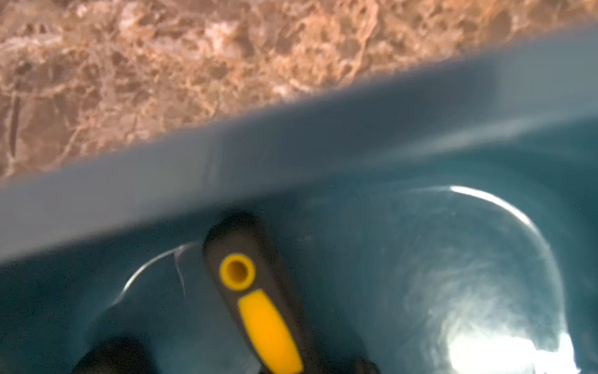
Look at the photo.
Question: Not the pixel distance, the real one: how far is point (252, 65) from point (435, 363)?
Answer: Point (435, 363) lies at a distance from point (252, 65) of about 8.5 centimetres.

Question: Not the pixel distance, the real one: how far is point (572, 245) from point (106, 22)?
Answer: Point (106, 22) lies at a distance from point (572, 245) of about 12.6 centimetres.

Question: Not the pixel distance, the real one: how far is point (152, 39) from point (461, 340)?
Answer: Point (461, 340) lies at a distance from point (152, 39) of about 10.7 centimetres.

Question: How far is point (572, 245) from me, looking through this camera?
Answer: The camera sees point (572, 245) at a depth of 7.5 centimetres.

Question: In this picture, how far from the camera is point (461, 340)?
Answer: The range from the camera to point (461, 340) is 8.2 centimetres.

